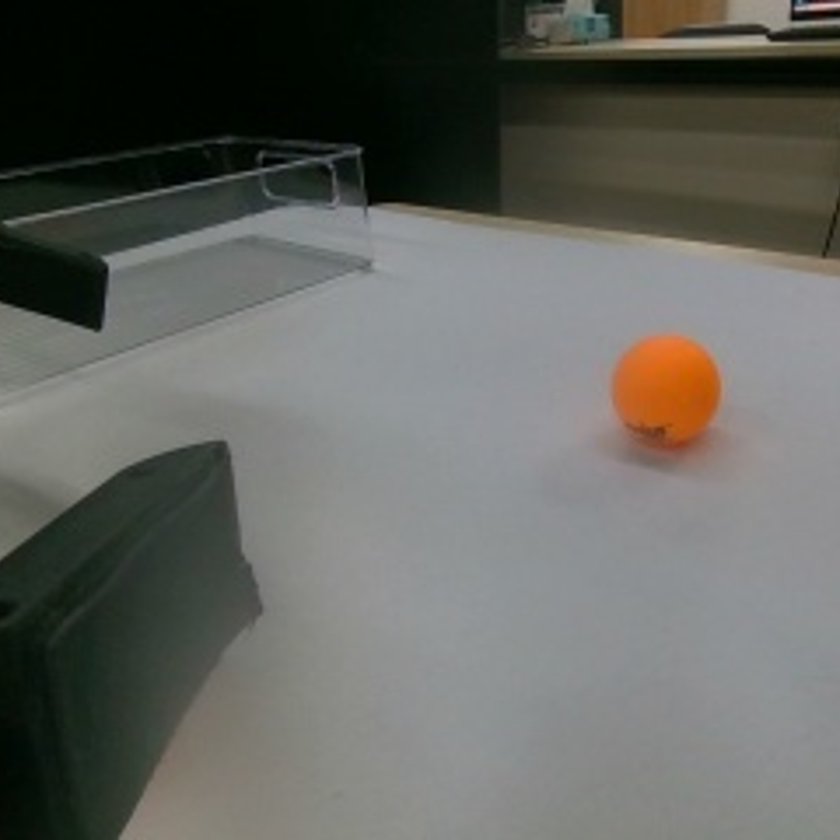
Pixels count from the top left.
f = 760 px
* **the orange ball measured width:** 37 millimeters
